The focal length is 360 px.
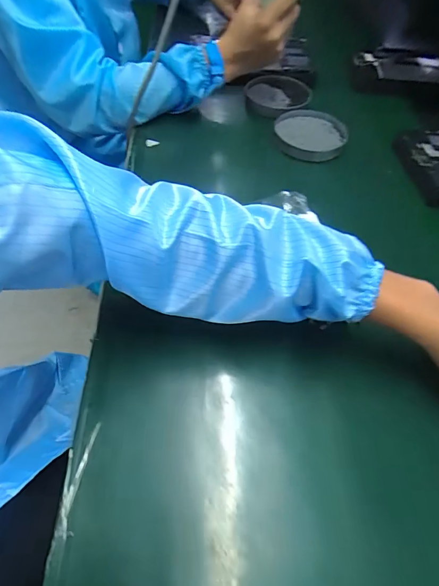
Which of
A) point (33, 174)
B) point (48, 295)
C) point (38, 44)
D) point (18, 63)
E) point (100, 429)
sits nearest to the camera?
point (33, 174)

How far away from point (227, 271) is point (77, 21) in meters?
0.518

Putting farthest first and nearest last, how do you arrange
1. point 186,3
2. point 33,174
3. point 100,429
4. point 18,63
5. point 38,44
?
point 186,3 > point 18,63 > point 38,44 > point 100,429 > point 33,174

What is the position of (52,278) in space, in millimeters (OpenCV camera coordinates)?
(-120, -10, 259)

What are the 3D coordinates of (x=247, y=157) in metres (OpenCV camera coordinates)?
(0.050, -0.242, 0.644)

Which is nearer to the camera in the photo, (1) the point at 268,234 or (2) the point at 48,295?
(1) the point at 268,234

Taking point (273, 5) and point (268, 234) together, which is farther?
point (273, 5)

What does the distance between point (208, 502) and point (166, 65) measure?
0.602 m

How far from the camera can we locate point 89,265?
0.258 metres

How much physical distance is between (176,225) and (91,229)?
6.1 centimetres

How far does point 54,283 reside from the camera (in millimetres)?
267

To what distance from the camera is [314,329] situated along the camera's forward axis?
0.375 metres

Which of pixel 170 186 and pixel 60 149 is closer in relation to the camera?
pixel 60 149

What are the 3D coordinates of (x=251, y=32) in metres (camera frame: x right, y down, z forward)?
(0.049, -0.406, 0.561)

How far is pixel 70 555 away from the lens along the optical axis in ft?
0.847

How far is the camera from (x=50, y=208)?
0.214 metres

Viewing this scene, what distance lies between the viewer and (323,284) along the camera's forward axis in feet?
0.902

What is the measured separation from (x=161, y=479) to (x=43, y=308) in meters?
1.141

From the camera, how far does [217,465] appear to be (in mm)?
298

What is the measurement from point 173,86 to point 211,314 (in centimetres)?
45.6

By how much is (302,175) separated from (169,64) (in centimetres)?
27.3

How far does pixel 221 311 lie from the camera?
0.311 meters

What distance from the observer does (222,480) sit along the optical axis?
291 millimetres
